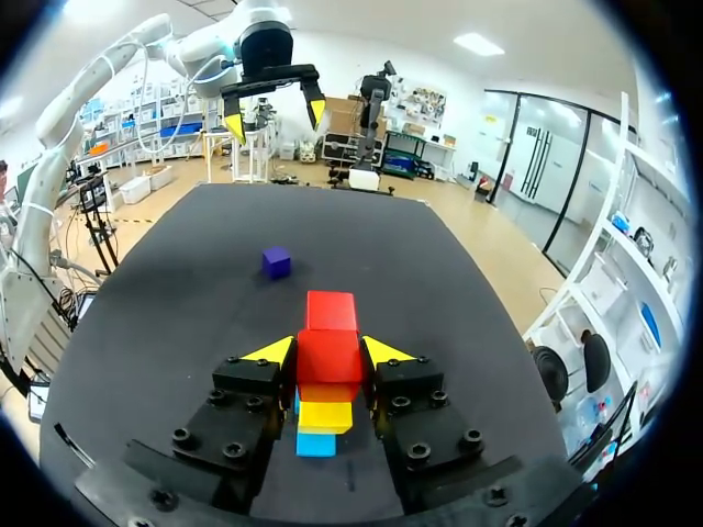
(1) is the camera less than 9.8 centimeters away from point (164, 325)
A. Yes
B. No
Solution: B
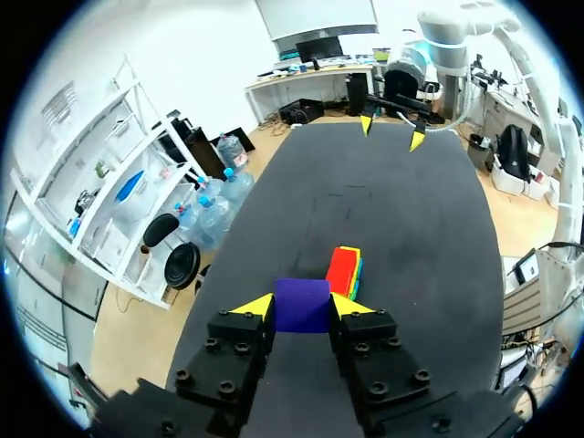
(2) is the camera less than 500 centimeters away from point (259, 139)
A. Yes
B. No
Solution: A
